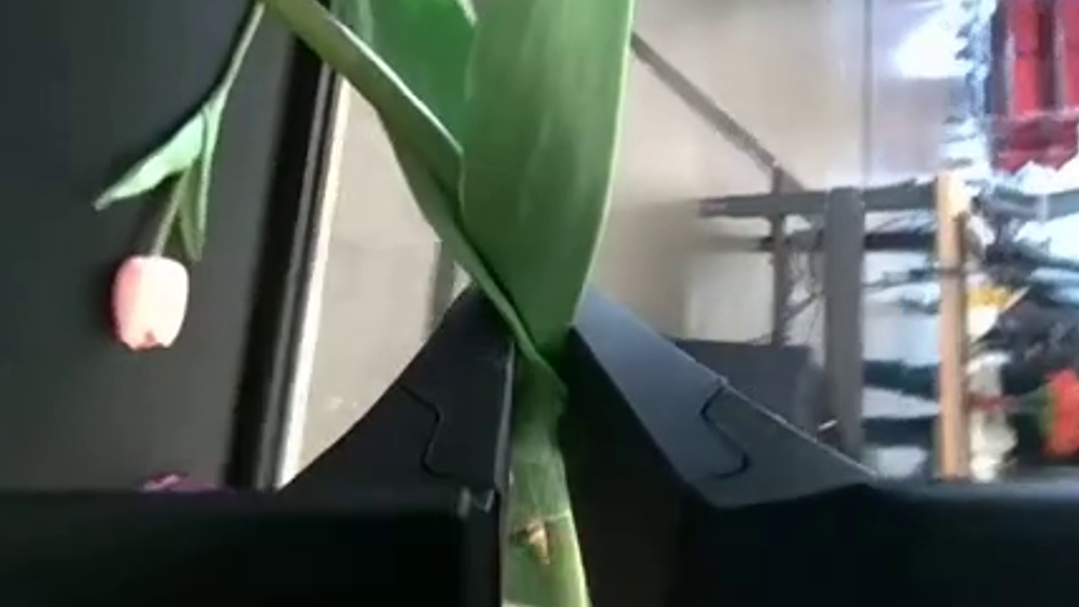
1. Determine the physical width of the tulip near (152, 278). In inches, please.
1.4 in
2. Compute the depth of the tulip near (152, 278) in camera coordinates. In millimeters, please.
431 mm
